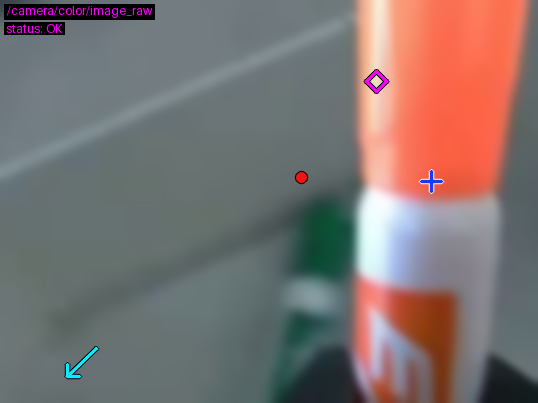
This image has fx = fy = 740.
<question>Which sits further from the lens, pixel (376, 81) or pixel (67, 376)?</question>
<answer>pixel (67, 376)</answer>
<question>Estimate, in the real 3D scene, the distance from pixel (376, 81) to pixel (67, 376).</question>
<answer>about 188mm</answer>
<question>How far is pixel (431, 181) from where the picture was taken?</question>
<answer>about 73mm</answer>
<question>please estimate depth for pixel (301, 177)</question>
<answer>about 228mm</answer>
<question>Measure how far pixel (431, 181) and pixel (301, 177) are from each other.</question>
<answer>about 156mm</answer>
